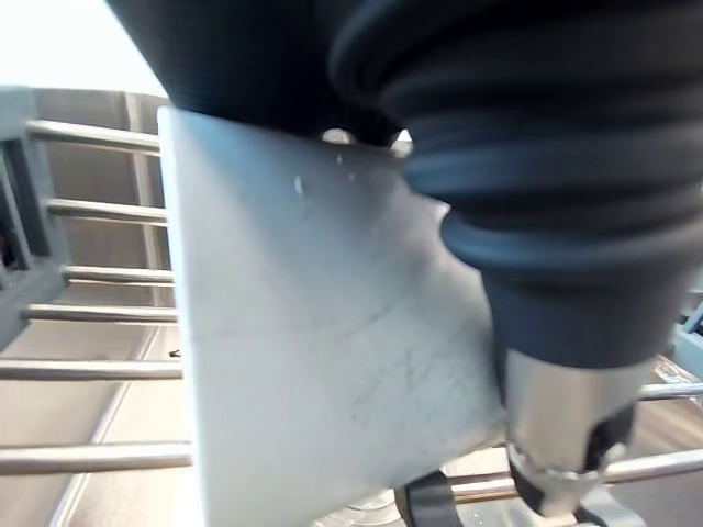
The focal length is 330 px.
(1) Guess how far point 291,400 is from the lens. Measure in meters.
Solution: Roughly 0.070m.
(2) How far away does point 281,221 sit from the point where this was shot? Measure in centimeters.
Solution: Roughly 6.8cm.
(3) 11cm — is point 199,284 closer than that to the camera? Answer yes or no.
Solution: Yes.
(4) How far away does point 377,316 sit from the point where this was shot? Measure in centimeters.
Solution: Roughly 7.4cm.
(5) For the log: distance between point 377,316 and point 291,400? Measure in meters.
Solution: Roughly 0.025m.
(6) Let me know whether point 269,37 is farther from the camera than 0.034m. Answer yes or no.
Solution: Yes.
